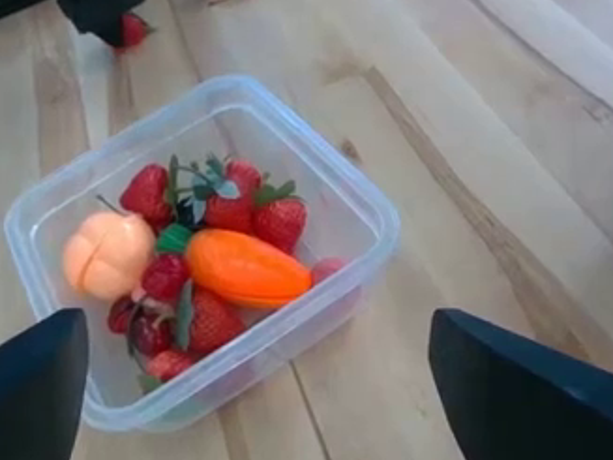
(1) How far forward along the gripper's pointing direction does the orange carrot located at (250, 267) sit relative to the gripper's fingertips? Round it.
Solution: Still 20 centimeters.
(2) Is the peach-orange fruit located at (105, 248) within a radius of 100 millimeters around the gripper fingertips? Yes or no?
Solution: no
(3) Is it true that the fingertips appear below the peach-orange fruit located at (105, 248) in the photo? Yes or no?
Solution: Yes.
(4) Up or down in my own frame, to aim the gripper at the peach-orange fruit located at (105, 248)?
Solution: It's down.
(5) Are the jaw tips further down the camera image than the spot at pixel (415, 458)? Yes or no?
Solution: No.
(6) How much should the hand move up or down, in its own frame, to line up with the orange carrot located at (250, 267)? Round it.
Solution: It's 7 centimeters down.
